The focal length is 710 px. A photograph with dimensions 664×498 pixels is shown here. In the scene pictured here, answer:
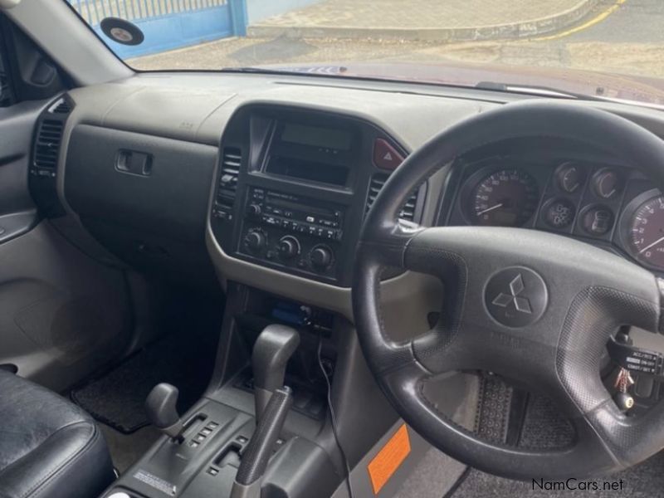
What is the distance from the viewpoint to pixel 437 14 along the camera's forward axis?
4059 millimetres

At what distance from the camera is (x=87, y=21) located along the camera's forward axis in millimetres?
2150

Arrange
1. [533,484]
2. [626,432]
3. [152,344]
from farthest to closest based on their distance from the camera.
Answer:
[152,344]
[533,484]
[626,432]

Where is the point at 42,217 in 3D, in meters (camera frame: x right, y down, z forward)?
(-0.87, -0.09, 2.14)

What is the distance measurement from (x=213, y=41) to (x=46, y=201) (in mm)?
1657

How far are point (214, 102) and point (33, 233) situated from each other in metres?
0.70

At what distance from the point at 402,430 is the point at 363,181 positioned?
25.2 inches

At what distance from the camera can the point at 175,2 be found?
418 cm

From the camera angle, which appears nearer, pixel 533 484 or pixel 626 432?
pixel 626 432

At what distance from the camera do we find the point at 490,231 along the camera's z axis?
107cm

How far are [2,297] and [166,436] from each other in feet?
2.78

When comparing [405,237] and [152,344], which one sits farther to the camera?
[152,344]

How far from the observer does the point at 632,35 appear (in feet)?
7.48

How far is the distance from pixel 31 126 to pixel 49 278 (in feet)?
1.49

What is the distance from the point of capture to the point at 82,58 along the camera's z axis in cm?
214

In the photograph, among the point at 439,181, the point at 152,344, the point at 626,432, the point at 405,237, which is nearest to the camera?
the point at 626,432

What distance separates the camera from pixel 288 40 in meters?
4.10

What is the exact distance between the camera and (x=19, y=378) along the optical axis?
5.07 feet

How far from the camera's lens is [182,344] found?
249 centimetres

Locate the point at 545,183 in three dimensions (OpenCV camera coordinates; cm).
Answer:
(39, -12, 130)

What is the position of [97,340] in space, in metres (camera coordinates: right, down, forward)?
(-0.78, 0.30, 2.35)

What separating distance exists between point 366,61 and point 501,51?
0.70m

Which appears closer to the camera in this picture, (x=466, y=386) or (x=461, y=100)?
(x=461, y=100)
